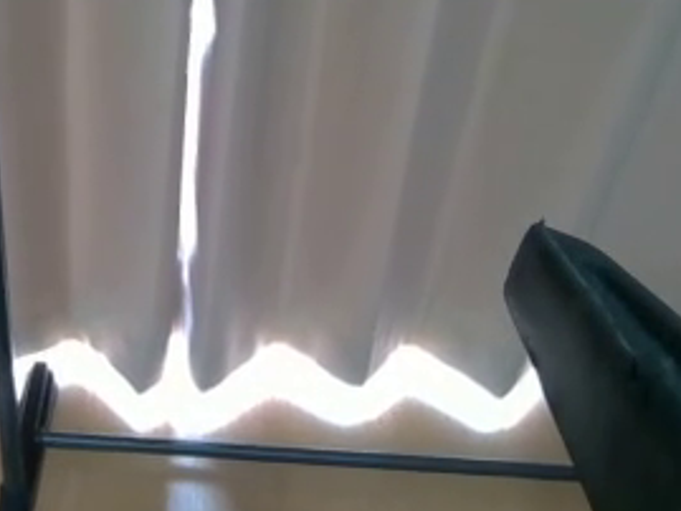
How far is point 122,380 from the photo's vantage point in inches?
38.68

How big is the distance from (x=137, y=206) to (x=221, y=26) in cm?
21.5

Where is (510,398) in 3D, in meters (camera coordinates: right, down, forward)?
(0.198, 0.176, 1.071)

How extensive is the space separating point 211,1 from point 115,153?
0.193 metres

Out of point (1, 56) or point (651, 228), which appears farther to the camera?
point (651, 228)

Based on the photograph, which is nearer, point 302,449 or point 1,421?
point 1,421

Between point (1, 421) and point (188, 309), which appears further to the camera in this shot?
point (188, 309)

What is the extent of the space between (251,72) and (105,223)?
0.810ft

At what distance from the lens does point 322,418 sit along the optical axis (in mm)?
1021

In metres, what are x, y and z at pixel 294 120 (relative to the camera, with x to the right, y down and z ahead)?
(-0.049, -0.133, 0.828)

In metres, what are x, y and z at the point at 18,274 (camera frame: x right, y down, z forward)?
(-0.365, 0.020, 0.885)

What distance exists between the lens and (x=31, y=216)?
84.8cm

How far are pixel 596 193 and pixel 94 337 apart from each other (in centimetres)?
57.7

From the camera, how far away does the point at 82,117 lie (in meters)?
0.809

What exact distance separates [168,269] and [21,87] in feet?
0.812

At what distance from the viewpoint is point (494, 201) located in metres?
0.907

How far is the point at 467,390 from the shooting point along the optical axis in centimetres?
106.8

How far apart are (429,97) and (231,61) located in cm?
18.9

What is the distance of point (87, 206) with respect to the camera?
34.24 inches

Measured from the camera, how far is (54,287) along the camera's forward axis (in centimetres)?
92.9

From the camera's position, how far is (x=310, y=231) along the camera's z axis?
0.917 meters
